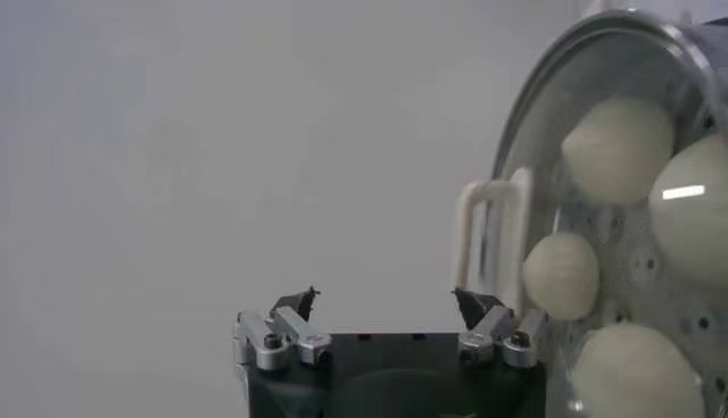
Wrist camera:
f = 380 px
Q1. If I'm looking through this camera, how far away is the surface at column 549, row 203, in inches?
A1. 14.5 in.

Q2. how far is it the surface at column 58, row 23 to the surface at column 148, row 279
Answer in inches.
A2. 18.2 in.

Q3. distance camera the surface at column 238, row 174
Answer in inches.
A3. 23.0 in.

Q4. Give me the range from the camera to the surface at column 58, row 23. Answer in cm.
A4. 61.6 cm.

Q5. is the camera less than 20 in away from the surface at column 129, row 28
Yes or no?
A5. No.

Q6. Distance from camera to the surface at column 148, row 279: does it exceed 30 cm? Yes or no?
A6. Yes.

